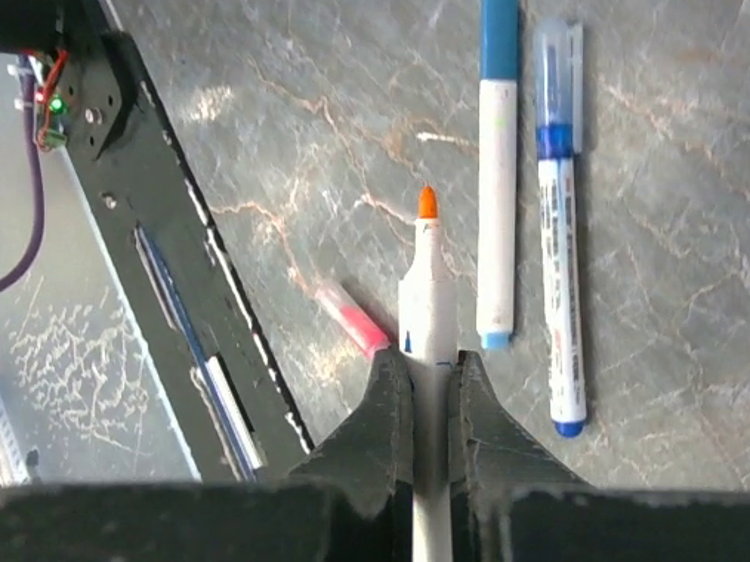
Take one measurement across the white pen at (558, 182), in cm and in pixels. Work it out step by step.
Real span ≈ 13.4 cm
Opposite edges: (557, 19), (562, 435)
Span in pixels = √((562 - 557)² + (435 - 19)²) = 416 px
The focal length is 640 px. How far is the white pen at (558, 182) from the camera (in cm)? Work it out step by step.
Depth = focal length × real span / span in pixels = 640 × 13.4 / 416 = 20.6 cm
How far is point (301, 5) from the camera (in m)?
0.278
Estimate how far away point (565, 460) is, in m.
0.229
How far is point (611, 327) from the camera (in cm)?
20.8
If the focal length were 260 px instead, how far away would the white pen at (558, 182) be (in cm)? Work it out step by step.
Depth = focal length × real span / span in pixels = 260 × 13.4 / 416 = 8.4 cm
